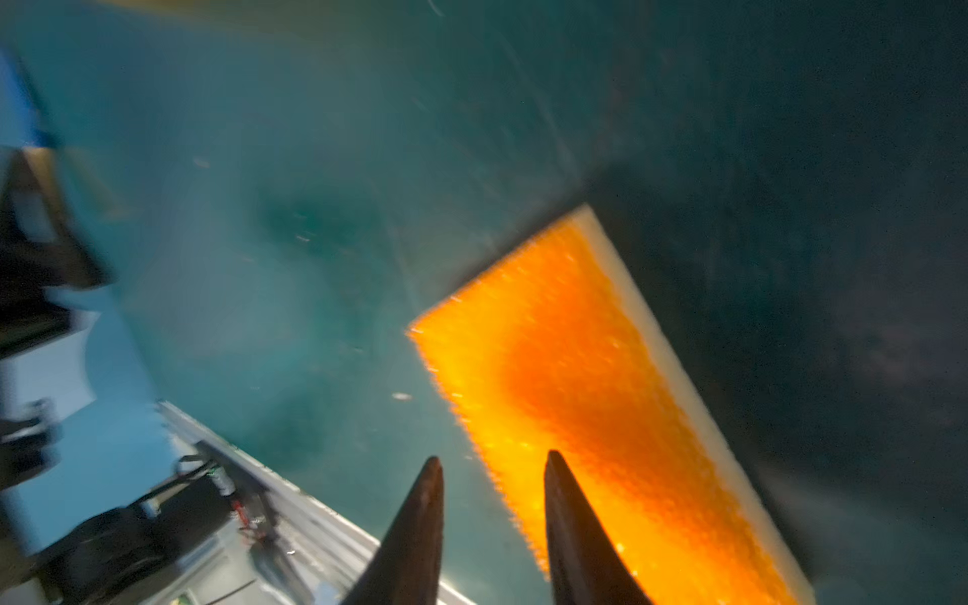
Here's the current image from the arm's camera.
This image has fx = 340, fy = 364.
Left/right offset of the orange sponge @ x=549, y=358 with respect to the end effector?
right: 1.8 centimetres

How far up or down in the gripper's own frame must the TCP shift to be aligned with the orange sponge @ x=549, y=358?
up: 2.8 centimetres

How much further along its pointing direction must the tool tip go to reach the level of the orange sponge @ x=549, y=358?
1.2 centimetres

